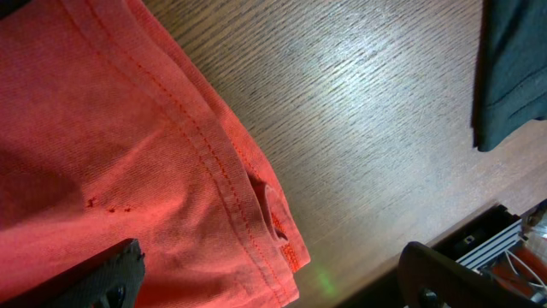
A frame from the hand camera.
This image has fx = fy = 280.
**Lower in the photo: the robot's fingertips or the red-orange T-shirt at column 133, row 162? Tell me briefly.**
The robot's fingertips are lower in the photo.

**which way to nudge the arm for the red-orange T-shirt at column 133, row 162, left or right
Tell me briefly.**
Should be left.

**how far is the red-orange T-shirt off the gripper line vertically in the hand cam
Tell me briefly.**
Around 1.0 inches up, I think.

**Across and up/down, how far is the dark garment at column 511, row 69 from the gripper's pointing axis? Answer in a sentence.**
You'd move 5.5 inches right and 1.9 inches up.

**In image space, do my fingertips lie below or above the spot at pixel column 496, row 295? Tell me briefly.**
The fingertips appear above the spot at pixel column 496, row 295 in the photo.

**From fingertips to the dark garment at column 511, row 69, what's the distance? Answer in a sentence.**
The gap is 6.9 inches.

